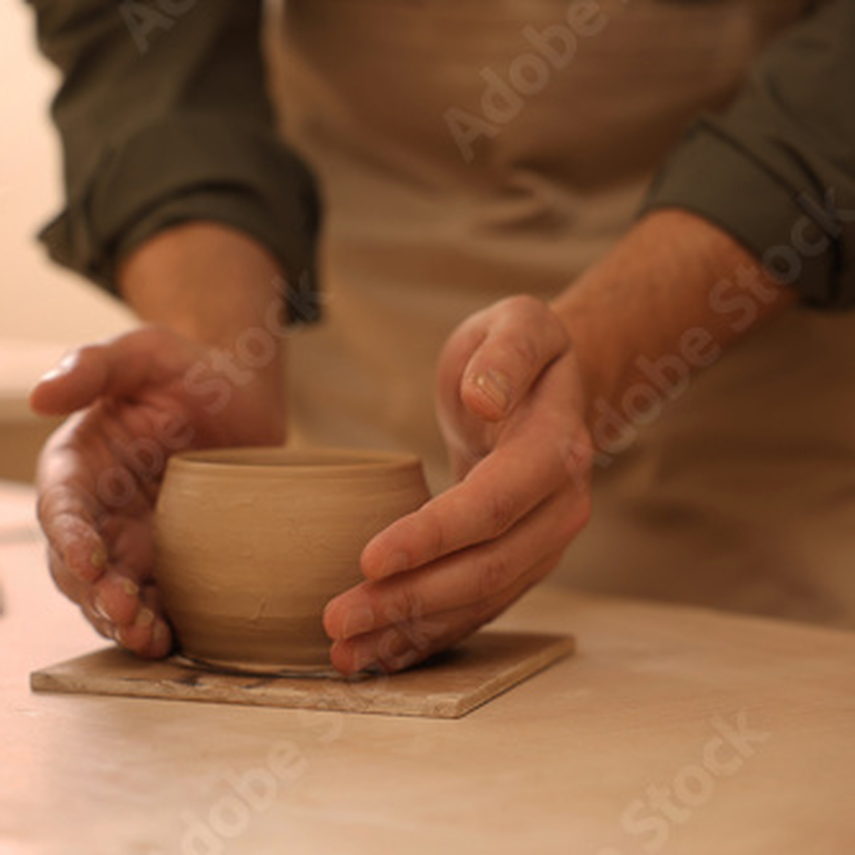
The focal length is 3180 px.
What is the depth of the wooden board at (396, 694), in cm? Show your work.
Endpoints: (29, 681), (568, 657)
Real span ≈ 18.4 cm
Apparent span = √((568 − 29)² + (681 − 657)²) = 540 px
Distance = focal length × real span ÷ apparent span = 3180 × 18.4 ÷ 540 = 108.4 cm
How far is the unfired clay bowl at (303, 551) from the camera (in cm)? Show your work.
Endpoints: (156, 499), (428, 498)
Real span ≈ 9.4 cm
Apparent span = √((428 − 156)² + (499 − 498)²) = 272 px
Distance = focal length × real span ÷ apparent span = 3180 × 9.4 ÷ 272 = 109.9 cm
